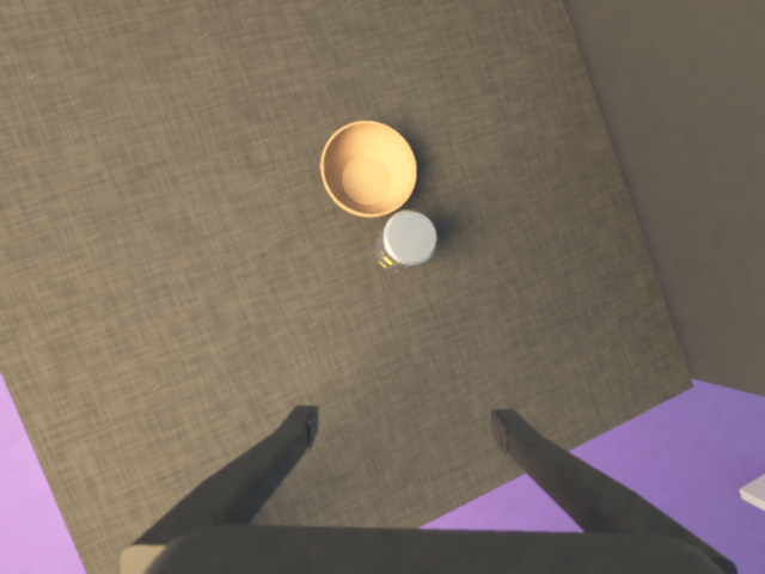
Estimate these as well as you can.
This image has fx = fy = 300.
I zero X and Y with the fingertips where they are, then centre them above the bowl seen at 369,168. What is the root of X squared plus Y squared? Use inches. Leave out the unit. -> 9.4
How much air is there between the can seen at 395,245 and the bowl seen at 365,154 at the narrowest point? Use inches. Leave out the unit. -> 0.5
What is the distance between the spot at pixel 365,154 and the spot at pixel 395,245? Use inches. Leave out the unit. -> 7.8
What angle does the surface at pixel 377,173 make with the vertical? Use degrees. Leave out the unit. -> 90
